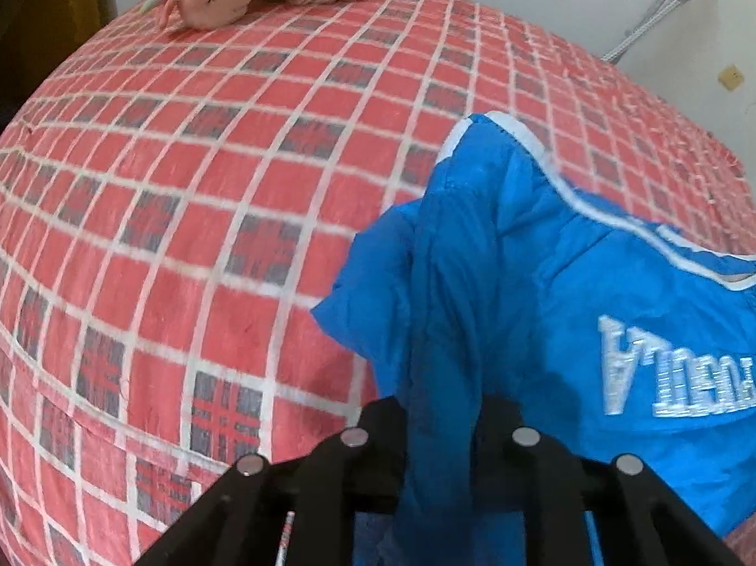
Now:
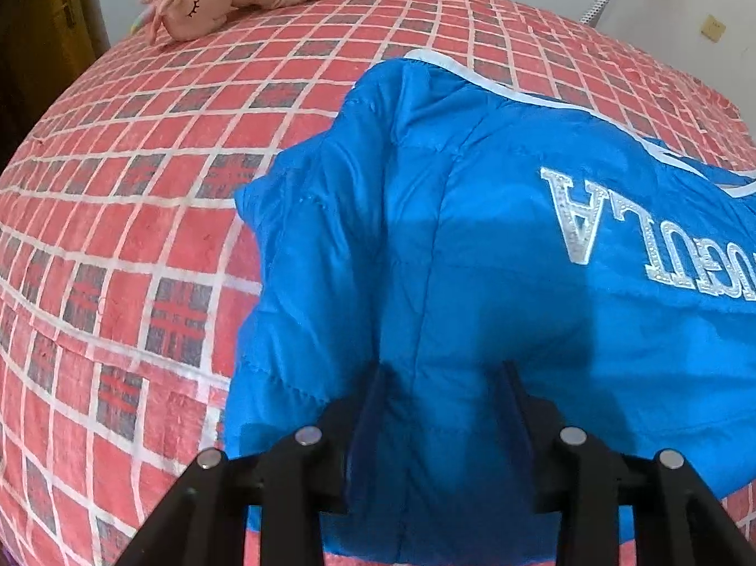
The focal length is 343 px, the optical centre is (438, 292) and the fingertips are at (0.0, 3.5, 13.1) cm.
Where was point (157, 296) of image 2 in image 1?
[196, 392]
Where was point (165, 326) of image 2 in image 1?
[210, 428]
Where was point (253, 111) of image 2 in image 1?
[284, 157]
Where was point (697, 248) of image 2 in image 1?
[697, 370]
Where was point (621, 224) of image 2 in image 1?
[646, 368]
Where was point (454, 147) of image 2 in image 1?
[538, 279]
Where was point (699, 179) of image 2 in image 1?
[710, 283]
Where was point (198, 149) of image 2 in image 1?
[220, 201]
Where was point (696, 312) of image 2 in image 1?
[687, 439]
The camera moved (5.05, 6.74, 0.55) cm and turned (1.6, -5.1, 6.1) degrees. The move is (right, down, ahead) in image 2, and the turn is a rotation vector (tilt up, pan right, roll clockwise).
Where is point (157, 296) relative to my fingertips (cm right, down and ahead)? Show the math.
Same point in image 1: (196, 392)
Lens distortion: too large to triangulate
Depth by eye ≈ 14.5 cm
Right of the camera ≈ -15.8 cm
Down from the camera ≈ 0.2 cm
From the fingertips = (right, down, depth) - fingertips = (-15.8, 0.2, 14.5) - (0.0, 3.5, 13.1) = (-15.8, -3.3, 1.4) cm
Would the fingertips close on that exact spot? no
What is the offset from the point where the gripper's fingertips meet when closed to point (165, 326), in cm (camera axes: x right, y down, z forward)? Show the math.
Same point in image 1: (210, 428)
Lens distortion: too large to triangulate
Depth by eye ≈ 14.0 cm
Right of the camera ≈ -14.7 cm
Down from the camera ≈ 1.8 cm
From the fingertips = (right, down, depth) - fingertips = (-14.7, 1.8, 14.0) - (0.0, 3.5, 13.1) = (-14.7, -1.7, 0.9) cm
Would the fingertips close on that exact spot? no
